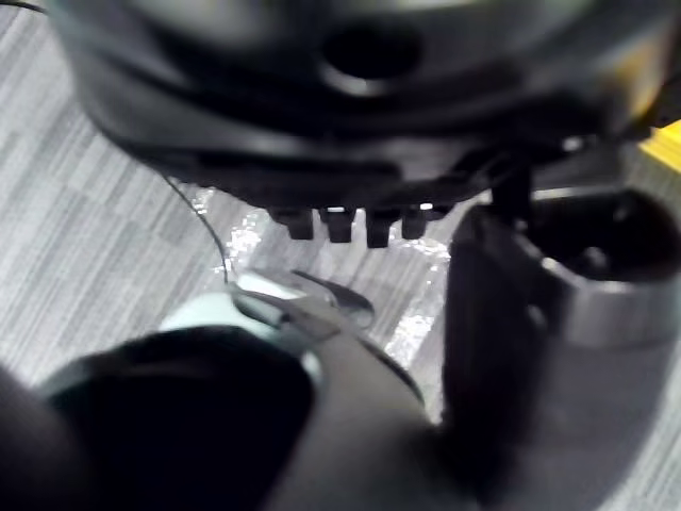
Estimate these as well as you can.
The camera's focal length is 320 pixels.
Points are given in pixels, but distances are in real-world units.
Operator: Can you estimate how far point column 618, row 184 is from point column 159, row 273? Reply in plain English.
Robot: Between point column 159, row 273 and point column 618, row 184, the distance is 70.7 cm.
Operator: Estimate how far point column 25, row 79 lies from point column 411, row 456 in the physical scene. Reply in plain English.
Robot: A string stretched from point column 411, row 456 to point column 25, row 79 would measure 94.7 cm.
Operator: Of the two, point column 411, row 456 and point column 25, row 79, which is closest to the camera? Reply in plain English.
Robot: Point column 411, row 456 and point column 25, row 79 differ in depth, and the closer of them is point column 411, row 456.
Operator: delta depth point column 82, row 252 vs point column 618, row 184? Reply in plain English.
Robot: From the camera, point column 82, row 252 is more distant than point column 618, row 184 by 57.2 cm.
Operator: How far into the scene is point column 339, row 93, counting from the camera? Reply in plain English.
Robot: From the viewpoint of this photo, point column 339, row 93 is 3.9 cm away.
